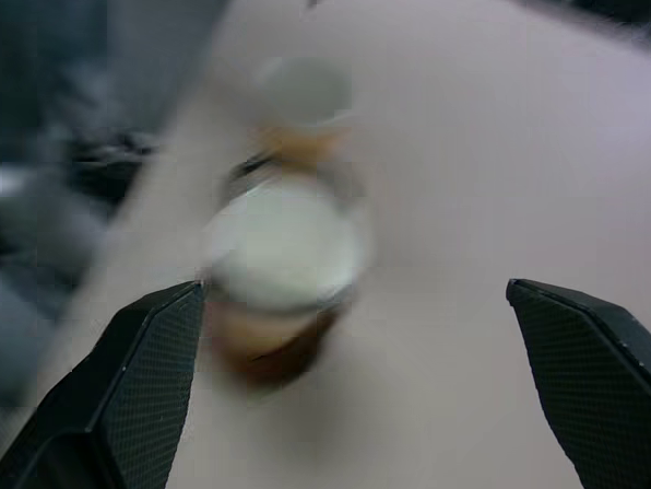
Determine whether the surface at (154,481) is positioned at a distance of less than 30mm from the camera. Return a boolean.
False
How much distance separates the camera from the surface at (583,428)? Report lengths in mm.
About 75mm
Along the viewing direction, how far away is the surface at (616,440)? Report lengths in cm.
About 6.7cm
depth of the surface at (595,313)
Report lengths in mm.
About 75mm
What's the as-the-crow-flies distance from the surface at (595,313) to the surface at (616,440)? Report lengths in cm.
About 2.0cm
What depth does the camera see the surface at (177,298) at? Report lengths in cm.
About 8.6cm
